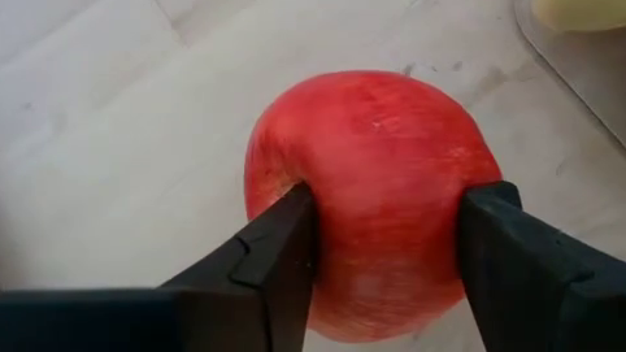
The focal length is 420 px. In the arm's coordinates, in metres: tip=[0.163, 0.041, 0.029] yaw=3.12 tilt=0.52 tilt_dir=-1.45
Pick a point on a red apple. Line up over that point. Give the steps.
Red apple: pixel (369, 177)
Where the gripper would land: (380, 195)
Gap right in the image ≈ -0.003 m
Gap up in the image ≈ 0.004 m
Image right, in the arm's axes = (cos(yaw), sin(yaw)) = (cos(3.12), sin(3.12)) = (-1.000, 0.022)
Image up, in the arm's axes = (-sin(yaw), cos(yaw)) = (-0.022, -1.000)
Move = gap right × image right + gap up × image up = -0.003 × (-1.000, 0.022) + 0.004 × (-0.022, -1.000) = (0.003, -0.004) m
Target = tip + move = (0.163, 0.041) + (0.003, -0.004) = (0.166, 0.037) m
Length of the move = √(0.003² + (-0.004)²) = 0.005 m
Lined up to begin with (within 0.02 m)? 0.005 < 0.02, so yes
